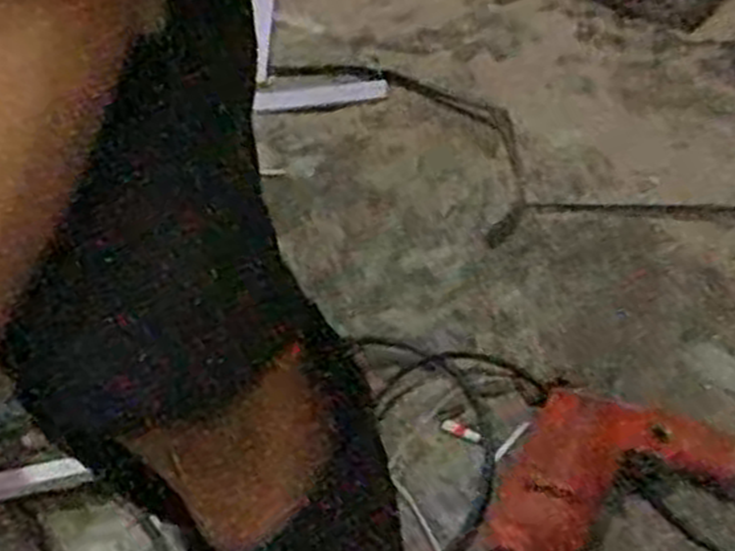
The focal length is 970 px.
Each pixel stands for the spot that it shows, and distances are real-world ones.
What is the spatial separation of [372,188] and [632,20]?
46.2 cm

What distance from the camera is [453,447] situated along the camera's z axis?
87.1cm

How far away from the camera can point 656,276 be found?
98.9 centimetres

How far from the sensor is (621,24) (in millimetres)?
1315

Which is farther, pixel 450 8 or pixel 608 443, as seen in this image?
pixel 450 8

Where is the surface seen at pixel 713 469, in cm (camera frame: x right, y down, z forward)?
(29.9, 16.8, 82.9)

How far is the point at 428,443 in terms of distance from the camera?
2.873 feet

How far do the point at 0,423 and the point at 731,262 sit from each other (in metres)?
0.749

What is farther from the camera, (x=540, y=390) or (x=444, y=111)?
(x=444, y=111)

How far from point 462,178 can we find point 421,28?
31.3 cm

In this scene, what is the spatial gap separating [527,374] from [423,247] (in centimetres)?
21.9

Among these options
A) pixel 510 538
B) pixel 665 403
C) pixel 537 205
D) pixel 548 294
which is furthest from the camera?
pixel 537 205

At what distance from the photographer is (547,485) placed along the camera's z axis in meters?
0.825

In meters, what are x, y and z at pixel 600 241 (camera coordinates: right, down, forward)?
(0.252, -0.036, 1.038)

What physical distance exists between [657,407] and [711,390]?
0.180 ft

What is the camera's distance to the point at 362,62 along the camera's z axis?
1.298 meters

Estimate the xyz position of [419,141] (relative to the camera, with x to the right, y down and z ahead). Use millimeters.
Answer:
(62, -161, 1160)

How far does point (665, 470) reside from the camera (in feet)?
2.714

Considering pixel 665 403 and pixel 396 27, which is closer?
pixel 665 403

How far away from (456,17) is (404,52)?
8.4 cm

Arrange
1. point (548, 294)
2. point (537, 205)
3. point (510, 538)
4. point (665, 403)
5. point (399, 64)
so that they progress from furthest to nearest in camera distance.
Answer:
point (399, 64), point (537, 205), point (548, 294), point (665, 403), point (510, 538)

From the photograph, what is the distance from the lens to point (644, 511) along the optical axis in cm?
80.1

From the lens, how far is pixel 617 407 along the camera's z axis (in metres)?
0.870
